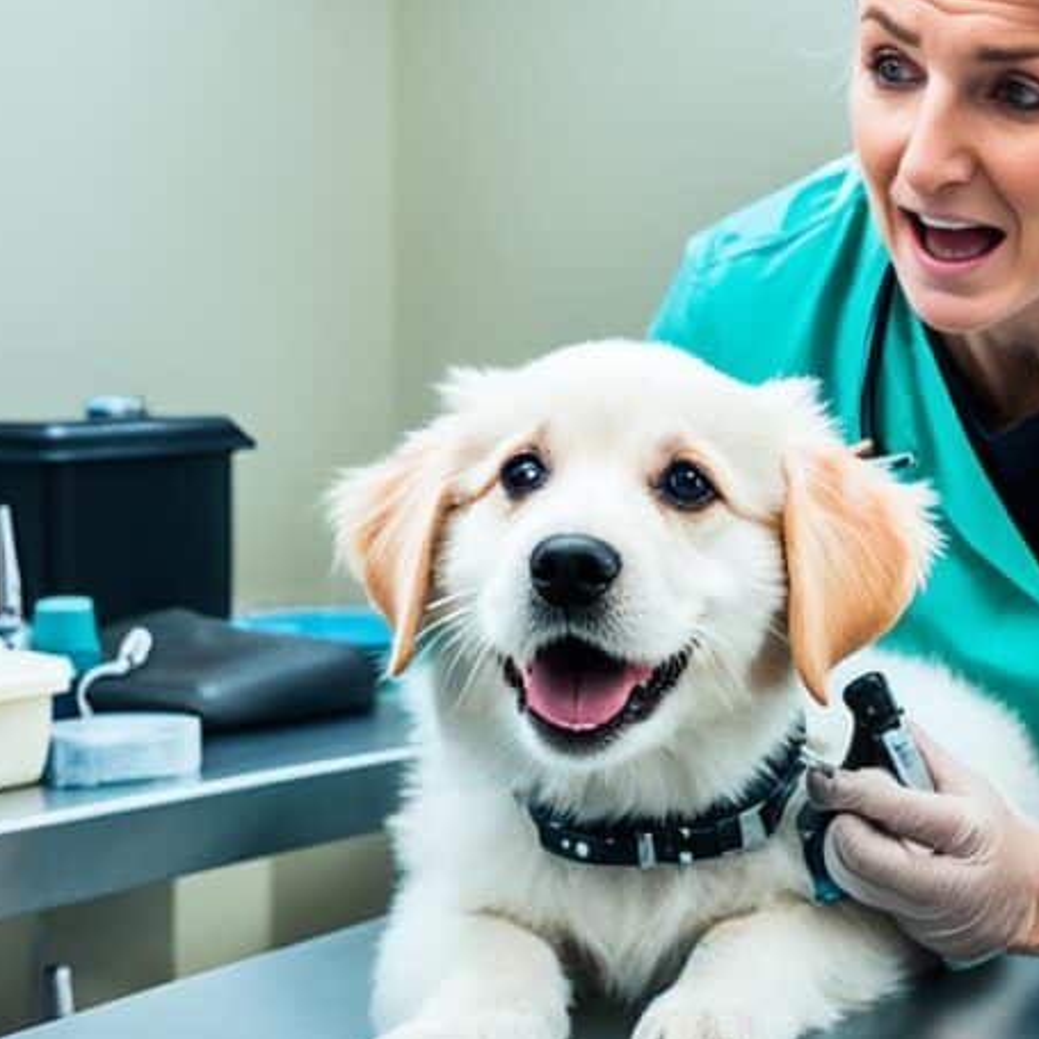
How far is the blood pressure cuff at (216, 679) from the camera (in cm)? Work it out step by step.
Edge pixels: (103, 644), (378, 699)
True span ≈ 26.6 cm
Span in the image = √((378 − 103)² + (699 − 644)²) = 280 px
Focal length ≈ 2290 px
Depth = focal length × true span / span in the image = 2290 × 26.6 / 280 = 217.6 cm
